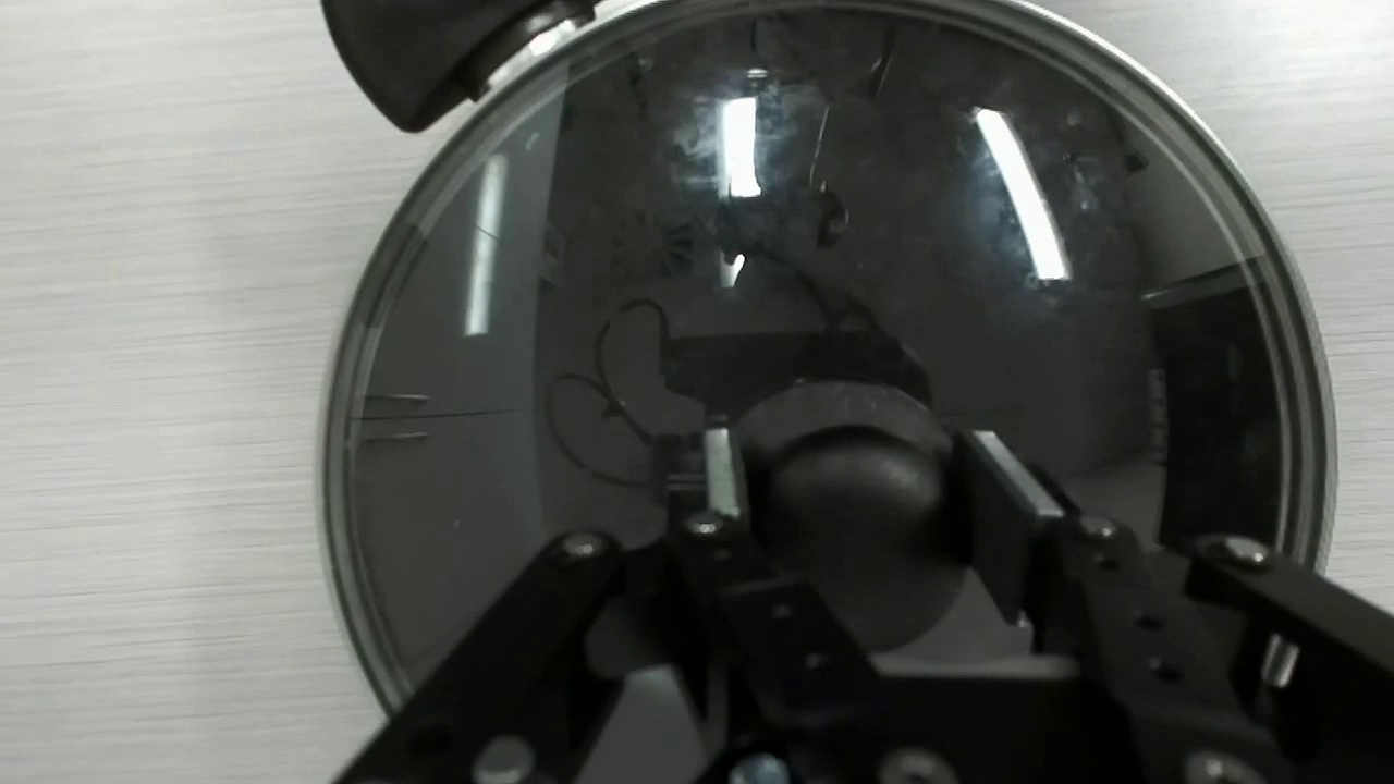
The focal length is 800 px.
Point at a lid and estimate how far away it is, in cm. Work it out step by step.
Location: (868, 210)
Edge pixels: (333, 378), (1273, 236)
Apparent size = sqrt((1273 - 333)^2 + (378 - 236)^2) = 951 px
True size ≈ 23.0 cm
Distance from the camera = focal length * true size / apparent size = 800 * 23.0 / 951 = 19.3 cm
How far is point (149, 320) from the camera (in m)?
0.318
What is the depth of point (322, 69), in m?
0.304
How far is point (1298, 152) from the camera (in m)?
0.295
